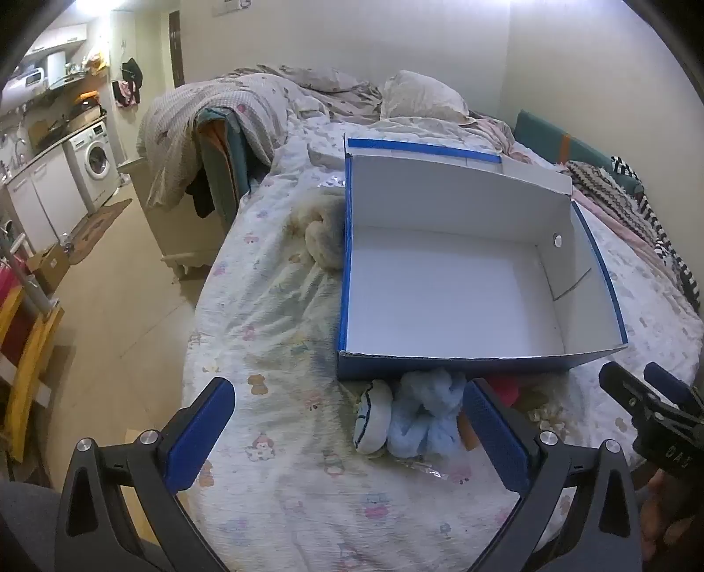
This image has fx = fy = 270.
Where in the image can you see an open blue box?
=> x=347, y=273
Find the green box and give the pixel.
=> not visible
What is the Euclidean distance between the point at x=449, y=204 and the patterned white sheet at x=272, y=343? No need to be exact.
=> about 11 inches
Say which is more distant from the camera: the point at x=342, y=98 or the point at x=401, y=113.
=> the point at x=342, y=98
